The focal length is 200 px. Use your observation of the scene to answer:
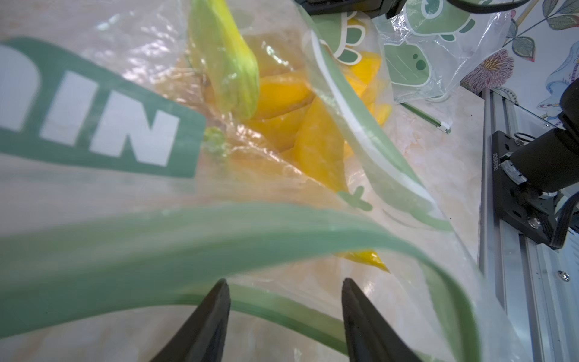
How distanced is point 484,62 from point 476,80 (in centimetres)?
3.8

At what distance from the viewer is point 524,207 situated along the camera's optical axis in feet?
0.821

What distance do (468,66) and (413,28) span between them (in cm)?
11.7

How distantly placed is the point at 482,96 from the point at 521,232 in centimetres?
37.0

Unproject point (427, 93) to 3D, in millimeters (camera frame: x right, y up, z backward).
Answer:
(237, 130, -341)

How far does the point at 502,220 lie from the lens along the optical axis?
24.1 cm

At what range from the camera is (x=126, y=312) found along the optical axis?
0.115m

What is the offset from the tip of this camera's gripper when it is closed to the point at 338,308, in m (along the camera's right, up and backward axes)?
(0.037, -0.037, -0.048)

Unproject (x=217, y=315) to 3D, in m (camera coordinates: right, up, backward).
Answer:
(-0.027, -0.050, -0.078)

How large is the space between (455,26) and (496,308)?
0.412 meters

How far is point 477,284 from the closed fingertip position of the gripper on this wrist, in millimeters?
195

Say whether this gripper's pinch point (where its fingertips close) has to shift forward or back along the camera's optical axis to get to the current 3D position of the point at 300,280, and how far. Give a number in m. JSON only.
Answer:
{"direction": "forward", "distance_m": 0.051}

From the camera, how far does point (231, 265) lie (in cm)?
13.7

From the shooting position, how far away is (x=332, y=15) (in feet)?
0.615

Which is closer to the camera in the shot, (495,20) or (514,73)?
(495,20)

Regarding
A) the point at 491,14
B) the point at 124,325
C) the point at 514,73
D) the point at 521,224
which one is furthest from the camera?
the point at 514,73

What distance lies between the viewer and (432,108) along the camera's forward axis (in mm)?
340

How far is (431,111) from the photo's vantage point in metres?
0.334

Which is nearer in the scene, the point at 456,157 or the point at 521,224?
the point at 521,224

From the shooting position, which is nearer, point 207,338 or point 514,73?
point 207,338

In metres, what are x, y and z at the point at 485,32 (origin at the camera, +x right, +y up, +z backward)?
(0.335, 0.227, -0.342)

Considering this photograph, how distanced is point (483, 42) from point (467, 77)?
0.571ft

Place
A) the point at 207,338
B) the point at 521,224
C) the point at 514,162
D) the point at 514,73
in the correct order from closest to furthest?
1. the point at 207,338
2. the point at 521,224
3. the point at 514,162
4. the point at 514,73

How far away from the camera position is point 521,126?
15.93 inches

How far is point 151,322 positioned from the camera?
0.116 m

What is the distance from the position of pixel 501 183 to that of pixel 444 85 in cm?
18.4

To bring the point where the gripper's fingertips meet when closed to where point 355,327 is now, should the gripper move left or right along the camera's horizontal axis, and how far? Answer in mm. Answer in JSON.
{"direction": "right", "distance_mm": 27}
